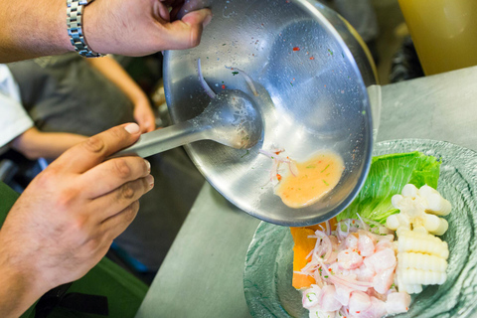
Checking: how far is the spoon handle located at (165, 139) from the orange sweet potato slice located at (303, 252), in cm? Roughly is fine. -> 21 cm.
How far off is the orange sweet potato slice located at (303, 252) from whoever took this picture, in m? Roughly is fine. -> 0.74 m.
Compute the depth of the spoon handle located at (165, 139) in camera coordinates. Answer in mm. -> 657 mm.
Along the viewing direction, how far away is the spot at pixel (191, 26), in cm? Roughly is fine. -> 65 cm.
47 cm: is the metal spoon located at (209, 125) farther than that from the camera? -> Yes.
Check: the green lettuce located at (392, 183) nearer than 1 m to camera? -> Yes.
